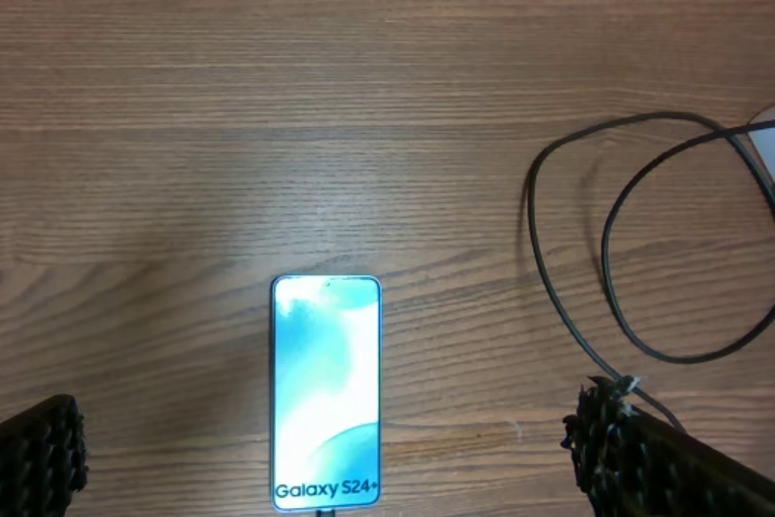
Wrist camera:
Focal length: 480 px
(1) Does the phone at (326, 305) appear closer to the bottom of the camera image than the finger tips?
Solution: no
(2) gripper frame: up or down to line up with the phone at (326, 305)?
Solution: down
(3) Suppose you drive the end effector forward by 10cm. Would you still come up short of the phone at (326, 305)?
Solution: yes
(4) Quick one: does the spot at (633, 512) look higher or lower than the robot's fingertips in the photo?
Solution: lower
